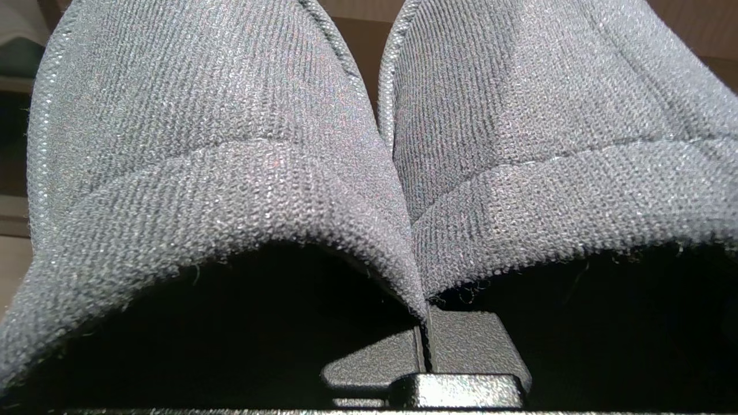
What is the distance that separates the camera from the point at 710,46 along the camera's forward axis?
1.931 ft
